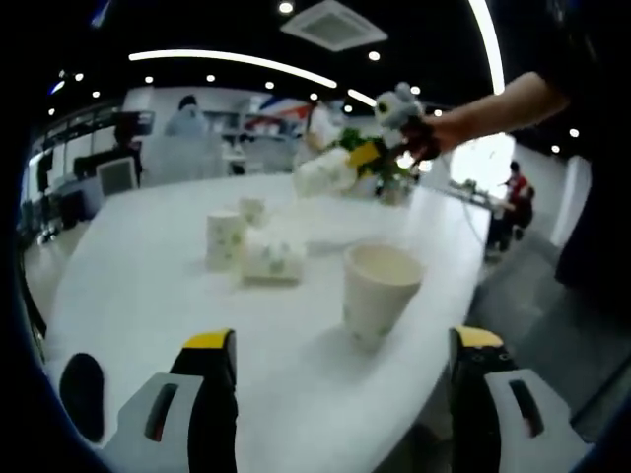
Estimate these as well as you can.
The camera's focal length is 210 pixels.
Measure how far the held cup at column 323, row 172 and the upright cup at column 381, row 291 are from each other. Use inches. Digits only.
8.1

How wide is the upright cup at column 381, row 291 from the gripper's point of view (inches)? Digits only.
2.4

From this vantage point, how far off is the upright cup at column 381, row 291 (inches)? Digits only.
6.2

